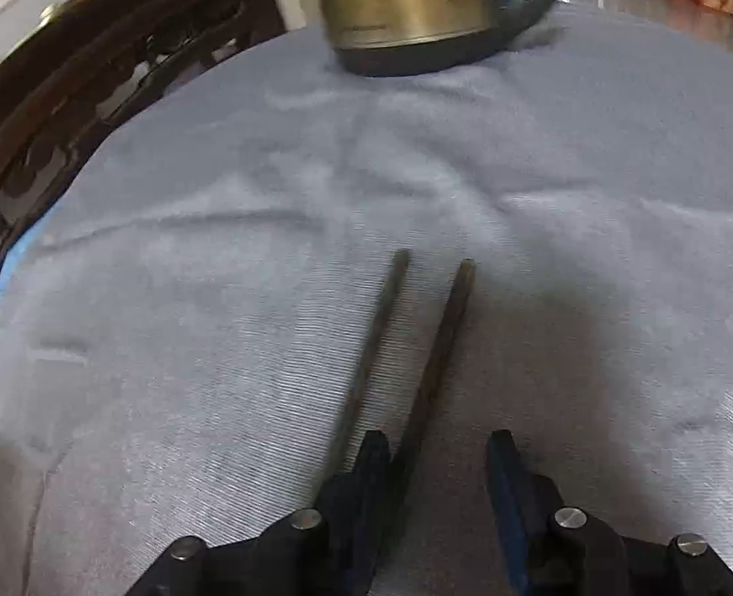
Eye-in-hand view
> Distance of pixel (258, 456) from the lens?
0.138 m
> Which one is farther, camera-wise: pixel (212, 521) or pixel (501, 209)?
Pixel (501, 209)
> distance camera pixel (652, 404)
0.106 m
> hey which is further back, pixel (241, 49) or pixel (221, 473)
Pixel (241, 49)
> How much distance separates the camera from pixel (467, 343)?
0.139 m
